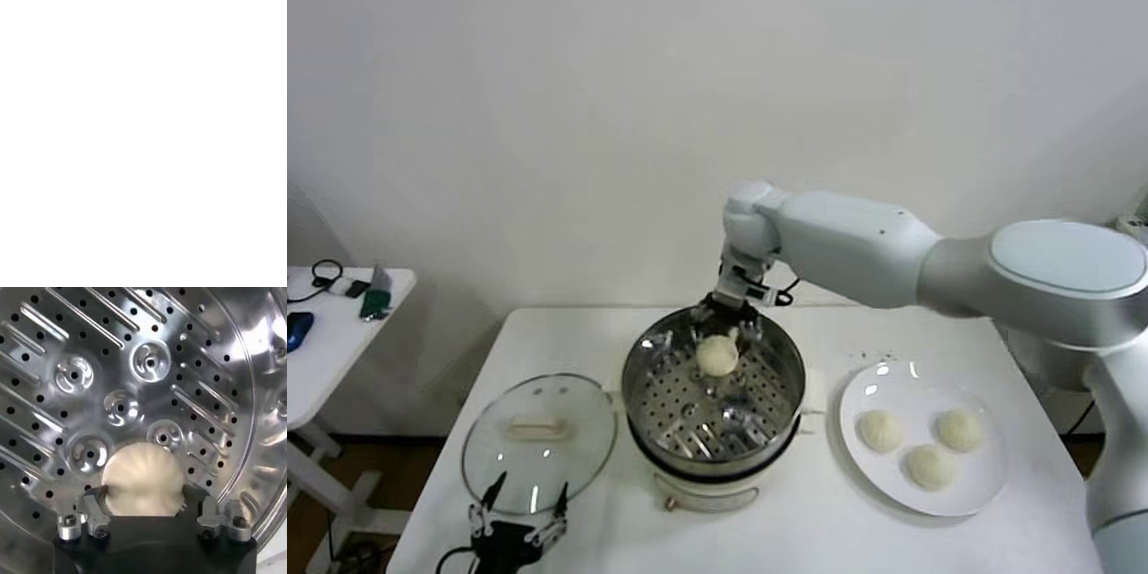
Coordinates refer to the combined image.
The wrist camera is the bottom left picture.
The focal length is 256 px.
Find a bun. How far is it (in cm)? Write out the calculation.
Pixel: (141, 479)
Edge pixels: (101, 479), (184, 479)
Apparent span = 184 - 101 = 83 px
True span: about 7.7 cm
Distance = focal length * true span / apparent span = 256 * 7.7 / 83 = 23.7 cm
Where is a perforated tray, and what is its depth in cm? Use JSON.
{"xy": [115, 373], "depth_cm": 23.4}
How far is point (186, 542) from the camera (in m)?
0.141
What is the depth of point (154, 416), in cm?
24.3
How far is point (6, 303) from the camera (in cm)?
20.7
